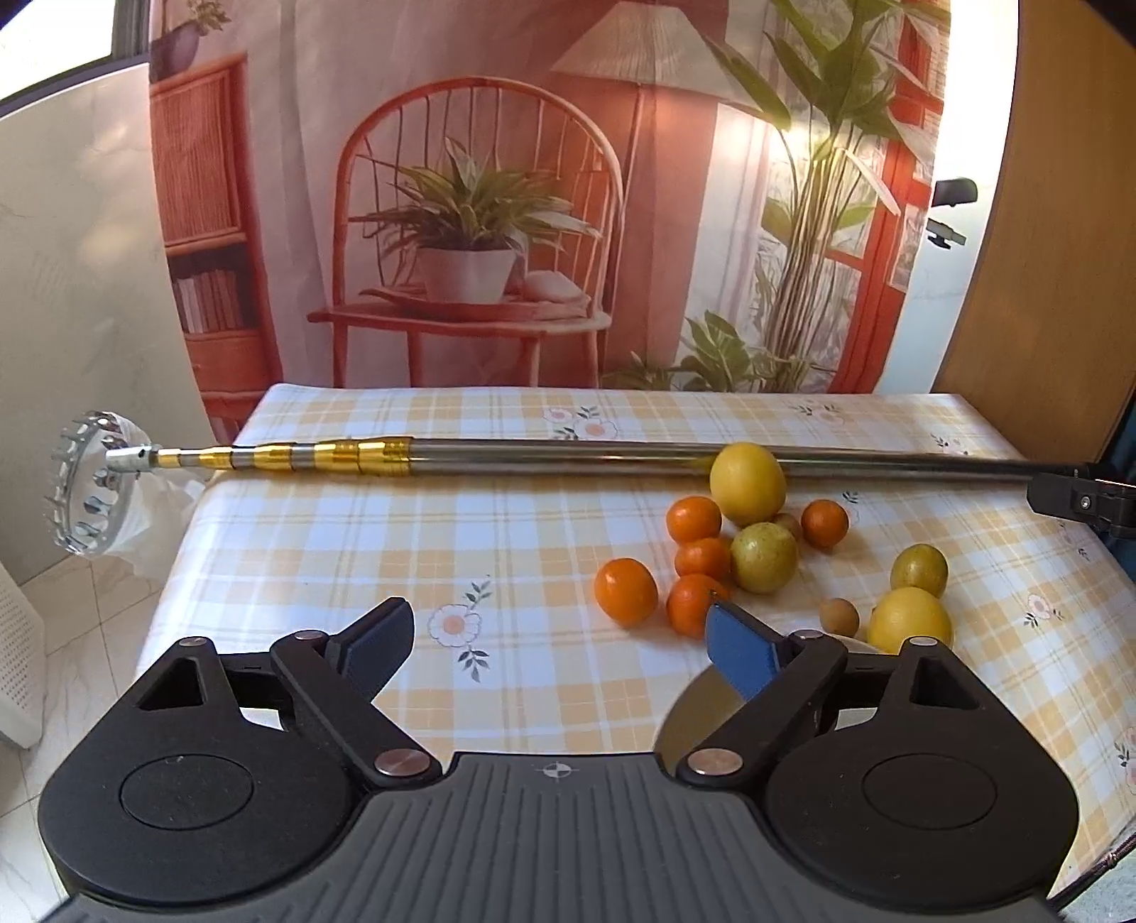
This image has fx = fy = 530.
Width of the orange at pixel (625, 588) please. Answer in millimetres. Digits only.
35
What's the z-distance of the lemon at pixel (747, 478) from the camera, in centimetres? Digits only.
35.8
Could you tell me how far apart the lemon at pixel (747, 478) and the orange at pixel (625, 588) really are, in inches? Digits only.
5.0
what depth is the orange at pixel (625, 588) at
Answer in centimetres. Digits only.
30.0
